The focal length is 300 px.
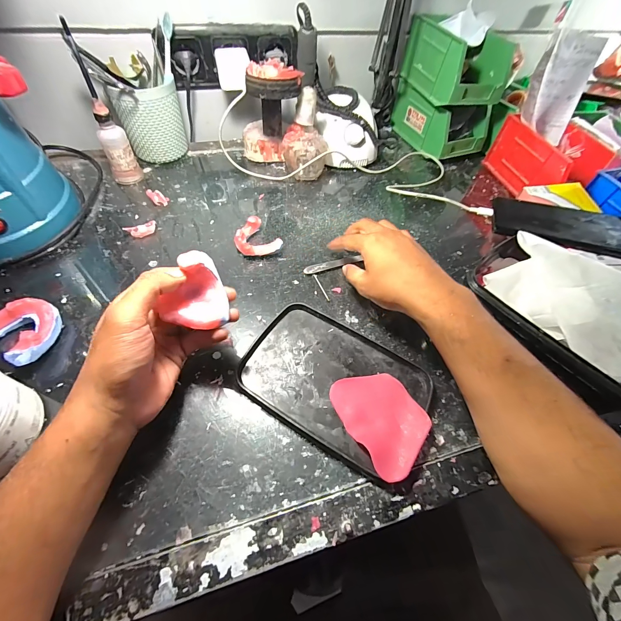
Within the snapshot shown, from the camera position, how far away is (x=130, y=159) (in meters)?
0.45

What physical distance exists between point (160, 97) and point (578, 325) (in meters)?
0.59

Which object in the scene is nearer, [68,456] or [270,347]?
[68,456]

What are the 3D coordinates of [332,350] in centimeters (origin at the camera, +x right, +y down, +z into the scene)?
(2.4, 4.4, 32.9)

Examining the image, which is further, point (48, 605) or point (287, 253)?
point (287, 253)

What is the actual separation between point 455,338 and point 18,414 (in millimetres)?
364

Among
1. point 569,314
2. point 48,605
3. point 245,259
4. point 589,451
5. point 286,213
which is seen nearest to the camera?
point 48,605

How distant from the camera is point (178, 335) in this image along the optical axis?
0.27 metres

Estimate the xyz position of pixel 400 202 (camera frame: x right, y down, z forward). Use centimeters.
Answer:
(14.8, -17.7, 49.3)

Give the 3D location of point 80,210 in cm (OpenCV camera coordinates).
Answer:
(-31.3, -13.6, 41.0)

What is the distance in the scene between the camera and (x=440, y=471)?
0.27m

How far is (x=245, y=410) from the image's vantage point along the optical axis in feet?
0.94

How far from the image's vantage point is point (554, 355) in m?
0.27

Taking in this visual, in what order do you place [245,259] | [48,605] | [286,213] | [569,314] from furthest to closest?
[286,213]
[245,259]
[569,314]
[48,605]

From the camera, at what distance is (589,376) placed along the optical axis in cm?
26.0

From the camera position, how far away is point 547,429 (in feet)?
0.76

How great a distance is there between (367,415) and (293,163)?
39.0 centimetres

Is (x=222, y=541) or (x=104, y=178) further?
(x=104, y=178)

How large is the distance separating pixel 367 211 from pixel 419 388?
0.29 m

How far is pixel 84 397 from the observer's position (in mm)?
201

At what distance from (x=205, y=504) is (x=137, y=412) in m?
0.10

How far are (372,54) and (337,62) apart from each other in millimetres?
64

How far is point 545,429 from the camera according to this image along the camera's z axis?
0.761 feet
